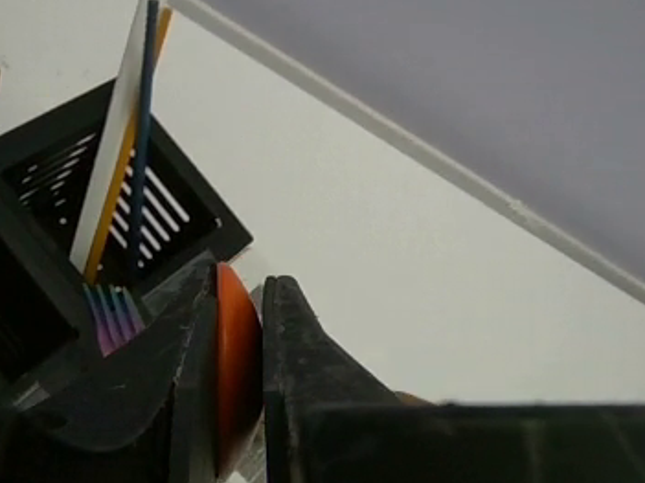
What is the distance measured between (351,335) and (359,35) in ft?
0.840

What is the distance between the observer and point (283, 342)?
10.5cm

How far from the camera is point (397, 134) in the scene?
2.198ft

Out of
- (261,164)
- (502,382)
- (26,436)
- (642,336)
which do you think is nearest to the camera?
(26,436)

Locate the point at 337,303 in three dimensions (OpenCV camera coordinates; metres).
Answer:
(0.010, 0.046, 0.538)

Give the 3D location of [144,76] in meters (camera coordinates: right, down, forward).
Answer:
(-0.081, -0.075, 0.320)

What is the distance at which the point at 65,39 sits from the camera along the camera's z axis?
49.7 cm

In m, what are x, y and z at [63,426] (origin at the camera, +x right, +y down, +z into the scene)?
(-0.026, 0.019, 0.072)

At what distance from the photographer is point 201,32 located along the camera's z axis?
57.5 cm

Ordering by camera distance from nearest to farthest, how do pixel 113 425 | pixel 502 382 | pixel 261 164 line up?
pixel 113 425, pixel 261 164, pixel 502 382

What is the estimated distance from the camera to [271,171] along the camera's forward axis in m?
0.555

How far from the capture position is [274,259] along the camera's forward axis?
52.2cm

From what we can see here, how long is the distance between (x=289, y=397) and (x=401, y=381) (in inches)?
18.49

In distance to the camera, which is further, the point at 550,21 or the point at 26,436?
the point at 550,21

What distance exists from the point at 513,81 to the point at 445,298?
19.4 cm

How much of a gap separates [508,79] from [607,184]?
159 mm

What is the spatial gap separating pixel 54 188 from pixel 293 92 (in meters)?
0.287

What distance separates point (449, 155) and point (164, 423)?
0.648 meters

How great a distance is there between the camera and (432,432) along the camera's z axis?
0.114 ft

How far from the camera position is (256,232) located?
0.523 meters

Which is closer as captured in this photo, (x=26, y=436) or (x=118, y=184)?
(x=26, y=436)

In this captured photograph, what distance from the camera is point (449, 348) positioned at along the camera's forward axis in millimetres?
584

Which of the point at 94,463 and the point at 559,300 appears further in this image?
the point at 559,300
